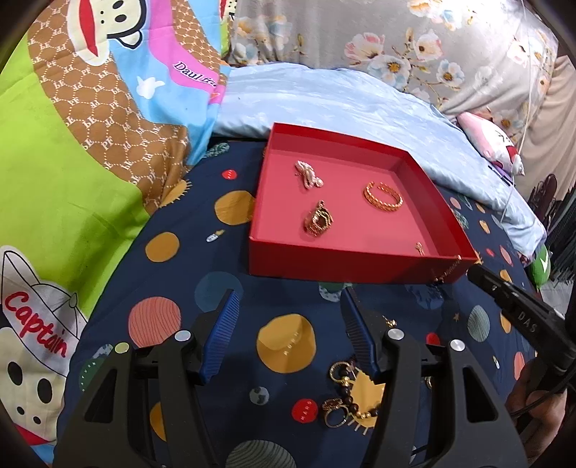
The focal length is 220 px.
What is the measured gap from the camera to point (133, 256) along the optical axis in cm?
17.8

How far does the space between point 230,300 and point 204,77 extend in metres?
0.48

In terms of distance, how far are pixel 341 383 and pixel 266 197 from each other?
0.21 metres

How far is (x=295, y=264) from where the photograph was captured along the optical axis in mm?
173

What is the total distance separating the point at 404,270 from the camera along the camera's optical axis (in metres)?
0.18

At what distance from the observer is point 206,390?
11.8cm

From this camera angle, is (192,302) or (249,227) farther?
(249,227)

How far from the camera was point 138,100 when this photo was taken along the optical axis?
0.24 meters

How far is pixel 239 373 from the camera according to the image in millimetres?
132

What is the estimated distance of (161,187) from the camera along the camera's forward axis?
0.807ft

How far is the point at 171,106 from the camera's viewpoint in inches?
10.77

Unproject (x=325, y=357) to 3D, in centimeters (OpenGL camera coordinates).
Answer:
(2.8, -9.5, -15.0)

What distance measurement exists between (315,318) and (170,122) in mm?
320

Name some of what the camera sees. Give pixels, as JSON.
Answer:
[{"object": "chain", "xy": [448, 271]}, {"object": "bright cartoon quilt", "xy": [72, 162]}]

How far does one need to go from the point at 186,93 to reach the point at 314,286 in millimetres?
384

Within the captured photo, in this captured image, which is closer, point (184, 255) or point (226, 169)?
point (184, 255)

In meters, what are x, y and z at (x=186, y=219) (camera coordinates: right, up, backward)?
(-0.109, 0.016, -0.220)

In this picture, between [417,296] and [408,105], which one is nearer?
[417,296]
